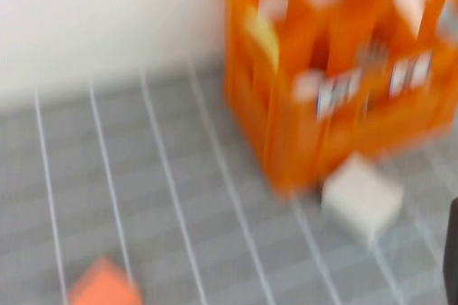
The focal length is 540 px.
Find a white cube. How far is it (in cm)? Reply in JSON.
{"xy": [360, 199], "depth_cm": 46.2}
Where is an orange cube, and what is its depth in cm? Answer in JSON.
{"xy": [104, 287], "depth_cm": 38.7}
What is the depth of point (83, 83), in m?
0.546
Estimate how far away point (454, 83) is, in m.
0.488
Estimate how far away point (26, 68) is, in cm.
50.7
